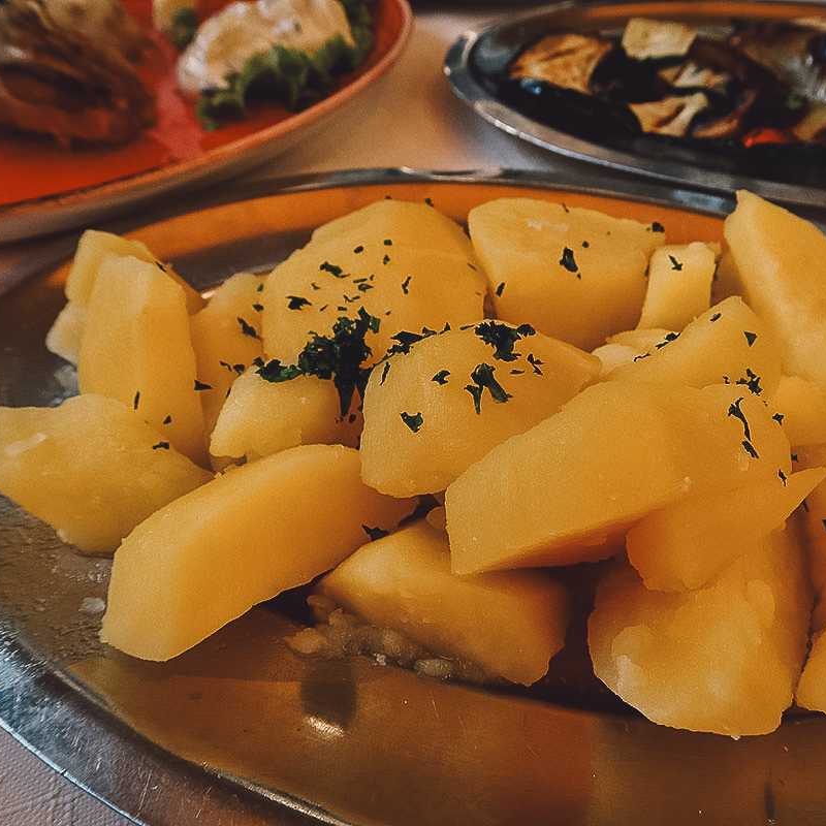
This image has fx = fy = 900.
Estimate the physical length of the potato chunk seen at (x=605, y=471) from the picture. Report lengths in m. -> 0.06
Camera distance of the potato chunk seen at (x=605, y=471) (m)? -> 0.15
